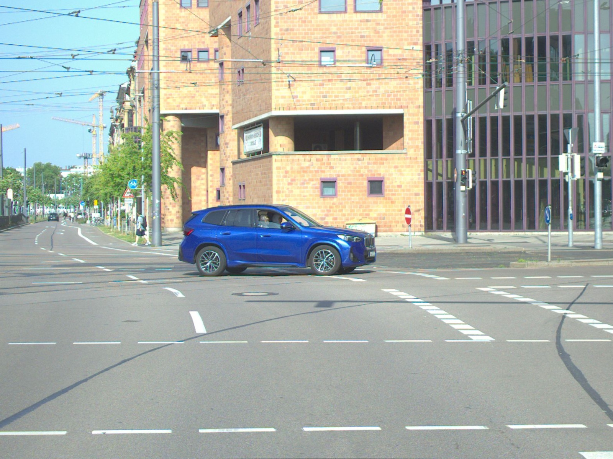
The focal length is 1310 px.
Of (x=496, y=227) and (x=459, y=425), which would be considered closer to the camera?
(x=459, y=425)

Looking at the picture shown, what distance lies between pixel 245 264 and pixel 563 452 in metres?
21.6

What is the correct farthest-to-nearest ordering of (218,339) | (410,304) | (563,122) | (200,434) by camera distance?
(563,122) > (410,304) > (218,339) > (200,434)

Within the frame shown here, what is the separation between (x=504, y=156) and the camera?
6528 centimetres

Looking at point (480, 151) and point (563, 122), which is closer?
point (480, 151)

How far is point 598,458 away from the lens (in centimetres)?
803

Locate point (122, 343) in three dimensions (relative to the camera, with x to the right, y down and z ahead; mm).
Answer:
(-2056, 1268, 14683)

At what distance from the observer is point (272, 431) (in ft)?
29.4

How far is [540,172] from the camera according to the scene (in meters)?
67.8

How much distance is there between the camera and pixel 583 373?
483 inches

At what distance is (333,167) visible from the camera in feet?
220

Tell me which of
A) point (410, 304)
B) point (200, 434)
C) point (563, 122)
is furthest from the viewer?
point (563, 122)

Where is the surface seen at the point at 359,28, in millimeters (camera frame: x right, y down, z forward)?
(2702, -10184, 66873)

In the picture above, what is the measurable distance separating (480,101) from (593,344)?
44268mm

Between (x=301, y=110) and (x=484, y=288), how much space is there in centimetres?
4391

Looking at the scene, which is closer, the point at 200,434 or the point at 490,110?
the point at 200,434

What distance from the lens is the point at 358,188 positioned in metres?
67.0

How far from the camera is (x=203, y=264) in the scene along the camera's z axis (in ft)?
98.4

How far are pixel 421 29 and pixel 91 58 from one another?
35.3 metres

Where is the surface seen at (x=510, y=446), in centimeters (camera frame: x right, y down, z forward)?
(132, 140, 849)

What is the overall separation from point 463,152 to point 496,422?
5768cm

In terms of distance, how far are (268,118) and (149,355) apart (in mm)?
57717

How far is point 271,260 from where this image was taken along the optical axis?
29.5 m
